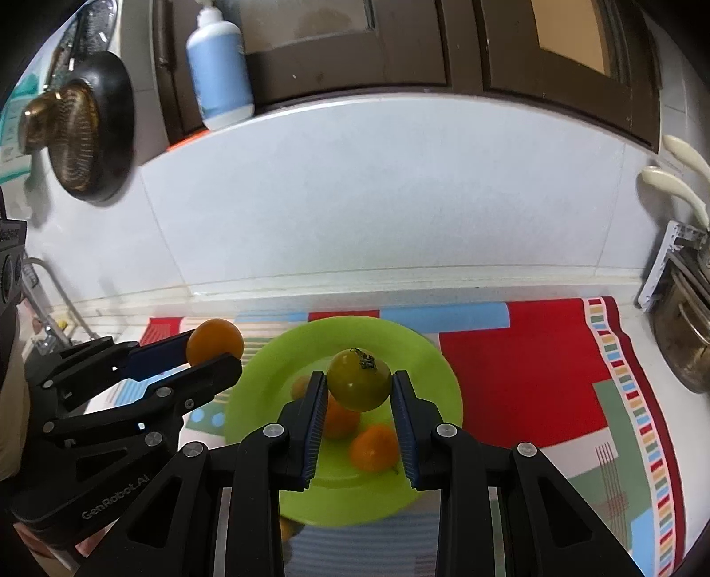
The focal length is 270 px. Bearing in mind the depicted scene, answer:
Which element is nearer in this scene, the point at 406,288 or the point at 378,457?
the point at 378,457

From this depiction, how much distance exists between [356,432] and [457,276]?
202 millimetres

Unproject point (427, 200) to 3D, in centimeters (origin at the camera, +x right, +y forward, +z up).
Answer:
(6.8, 25.2, 10.4)

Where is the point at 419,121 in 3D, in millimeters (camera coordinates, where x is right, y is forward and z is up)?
(54, 199, 164)

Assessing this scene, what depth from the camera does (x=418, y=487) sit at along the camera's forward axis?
6.5cm

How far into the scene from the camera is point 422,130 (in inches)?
8.06

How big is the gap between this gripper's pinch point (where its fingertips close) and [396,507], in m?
0.116

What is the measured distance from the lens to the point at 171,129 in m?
0.247

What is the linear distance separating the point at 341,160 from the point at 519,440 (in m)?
0.305

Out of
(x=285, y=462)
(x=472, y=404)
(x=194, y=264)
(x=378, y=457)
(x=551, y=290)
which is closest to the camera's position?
(x=285, y=462)

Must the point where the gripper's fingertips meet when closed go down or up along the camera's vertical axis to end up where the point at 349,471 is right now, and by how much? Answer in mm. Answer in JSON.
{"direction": "down", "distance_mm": 99}

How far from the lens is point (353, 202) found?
0.848 feet

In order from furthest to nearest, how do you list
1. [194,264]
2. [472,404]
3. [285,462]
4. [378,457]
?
[194,264]
[472,404]
[378,457]
[285,462]

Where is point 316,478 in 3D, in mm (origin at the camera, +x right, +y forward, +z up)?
(-35, 190, -142)

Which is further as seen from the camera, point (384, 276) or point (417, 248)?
point (384, 276)

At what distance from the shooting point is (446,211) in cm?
25.7

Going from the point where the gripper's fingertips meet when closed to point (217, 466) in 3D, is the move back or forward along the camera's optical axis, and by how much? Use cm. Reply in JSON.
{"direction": "back", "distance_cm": 6.6}

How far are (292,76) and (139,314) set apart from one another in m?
0.442

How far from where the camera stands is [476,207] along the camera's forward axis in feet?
0.820

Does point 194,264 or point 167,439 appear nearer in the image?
point 167,439

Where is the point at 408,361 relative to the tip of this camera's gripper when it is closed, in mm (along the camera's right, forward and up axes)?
(47, 135, -19)

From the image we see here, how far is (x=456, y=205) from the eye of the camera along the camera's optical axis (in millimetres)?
251

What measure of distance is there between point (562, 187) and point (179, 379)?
0.364 m

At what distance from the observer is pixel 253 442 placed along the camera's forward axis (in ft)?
0.228

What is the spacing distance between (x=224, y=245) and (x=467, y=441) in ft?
1.048

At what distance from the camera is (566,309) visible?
0.925 feet

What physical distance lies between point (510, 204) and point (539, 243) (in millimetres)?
69
